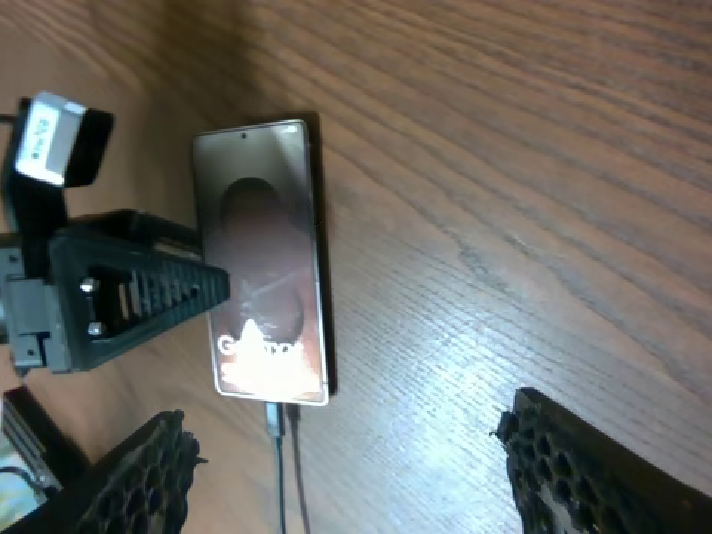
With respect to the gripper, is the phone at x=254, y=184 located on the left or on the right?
left

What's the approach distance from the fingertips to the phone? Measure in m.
0.195 meters

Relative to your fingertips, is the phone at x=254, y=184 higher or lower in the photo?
higher

